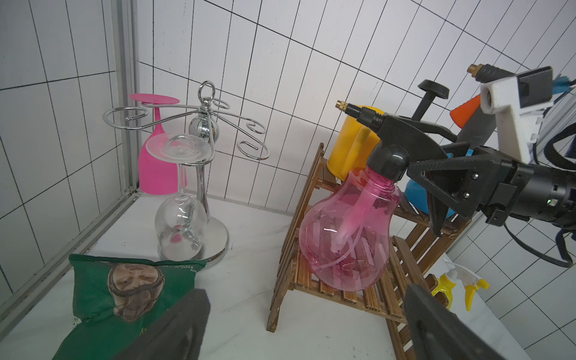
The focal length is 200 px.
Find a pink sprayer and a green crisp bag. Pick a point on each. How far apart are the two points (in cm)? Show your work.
Pink sprayer: at (345, 235), depth ~ 28.1 cm
Green crisp bag: at (124, 290), depth ~ 29.3 cm
Difference in the image plane ~ 32.8 cm
Depth difference = 29.3 - 28.1 = 1.2 cm
Distance = sqrt(difference in the image plane**2 + depth difference**2) = sqrt(32.8**2 + 1.2**2) = 32.8 cm
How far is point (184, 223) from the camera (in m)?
0.309
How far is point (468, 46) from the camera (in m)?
0.507
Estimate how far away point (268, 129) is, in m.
0.533
